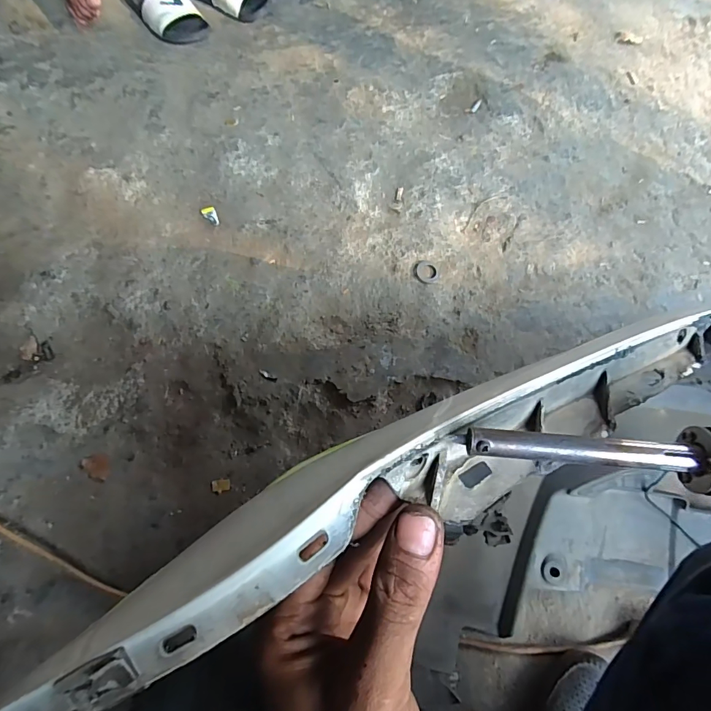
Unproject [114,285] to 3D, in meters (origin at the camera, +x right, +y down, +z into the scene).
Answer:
(-0.423, -0.121, 0.777)

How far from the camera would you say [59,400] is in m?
0.689

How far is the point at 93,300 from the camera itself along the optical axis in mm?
771

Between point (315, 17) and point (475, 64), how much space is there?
1.258ft

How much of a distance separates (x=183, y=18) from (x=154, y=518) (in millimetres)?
1045

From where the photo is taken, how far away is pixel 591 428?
0.674 ft

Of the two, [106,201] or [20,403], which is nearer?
[20,403]

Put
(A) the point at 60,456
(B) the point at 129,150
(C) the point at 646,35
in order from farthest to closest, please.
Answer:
1. (C) the point at 646,35
2. (B) the point at 129,150
3. (A) the point at 60,456

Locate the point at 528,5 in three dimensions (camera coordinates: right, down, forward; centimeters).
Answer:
(41.1, -82.2, 102.9)

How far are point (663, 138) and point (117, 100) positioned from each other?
1145 mm

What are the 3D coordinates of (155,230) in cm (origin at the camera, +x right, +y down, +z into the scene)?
(-37.5, -23.4, 83.4)

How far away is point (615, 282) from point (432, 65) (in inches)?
24.62

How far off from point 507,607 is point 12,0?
159.3 centimetres

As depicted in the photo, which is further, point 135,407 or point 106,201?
point 106,201

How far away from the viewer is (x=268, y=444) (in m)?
0.671

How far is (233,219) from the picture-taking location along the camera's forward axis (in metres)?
0.839

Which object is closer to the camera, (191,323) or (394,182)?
(191,323)

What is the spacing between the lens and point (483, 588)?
575 mm

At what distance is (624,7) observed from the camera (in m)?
1.035

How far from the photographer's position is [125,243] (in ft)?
2.691

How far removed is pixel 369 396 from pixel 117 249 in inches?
21.63

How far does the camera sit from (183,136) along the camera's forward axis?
35.79 inches

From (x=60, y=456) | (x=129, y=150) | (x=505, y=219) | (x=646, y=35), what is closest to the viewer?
(x=60, y=456)
